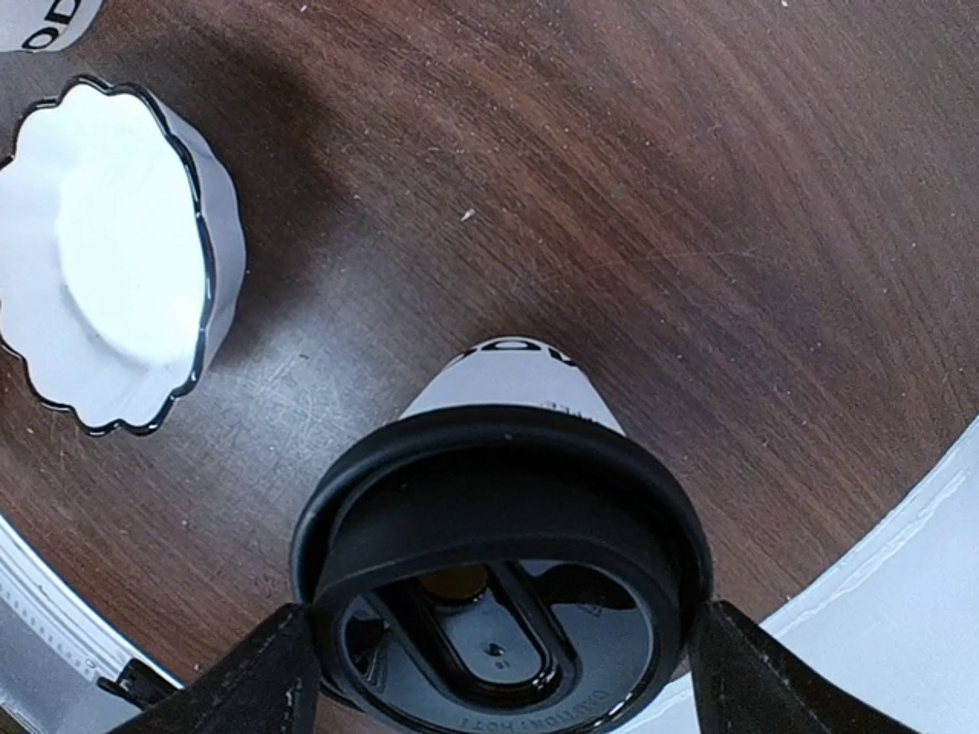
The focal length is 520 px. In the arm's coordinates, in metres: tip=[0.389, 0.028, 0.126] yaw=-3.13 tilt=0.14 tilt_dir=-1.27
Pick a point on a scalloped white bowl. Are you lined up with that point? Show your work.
Scalloped white bowl: at (124, 240)
Where the gripper would land: (505, 640)
Offset right in the image ≈ -0.165 m
Offset up in the image ≈ 0.083 m
Image right, in the arm's axes = (cos(yaw), sin(yaw)) = (cos(-3.13), sin(-3.13)) = (-1.000, -0.012)
Image up, in the arm's axes = (-sin(yaw), cos(yaw)) = (0.012, -1.000)
Move = offset right × image right + offset up × image up = -0.165 × (-1.000, -0.012) + 0.083 × (0.012, -1.000) = (0.166, -0.081) m
Target = tip + move = (0.389, 0.028) + (0.166, -0.081) = (0.555, -0.053) m
Distance to move = √(0.166² + (-0.081)²) = 0.185 m
Lined up (within 0.02 m)? 0.185 ≥ 0.02, so no
